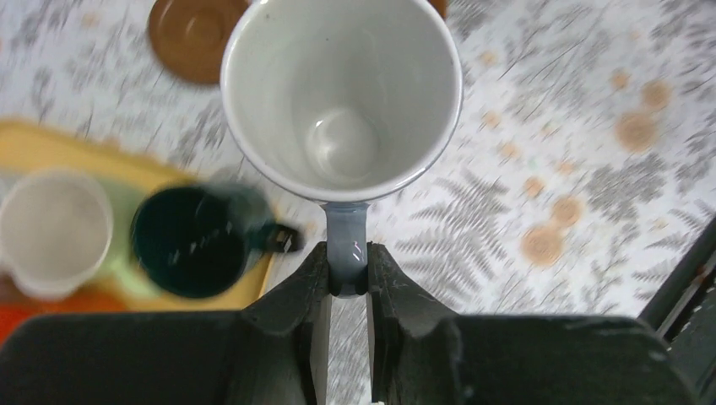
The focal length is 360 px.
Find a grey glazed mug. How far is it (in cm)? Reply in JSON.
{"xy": [342, 93], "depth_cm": 14.7}
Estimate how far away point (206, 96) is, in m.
0.36
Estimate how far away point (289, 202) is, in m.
0.35
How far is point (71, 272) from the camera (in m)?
0.26
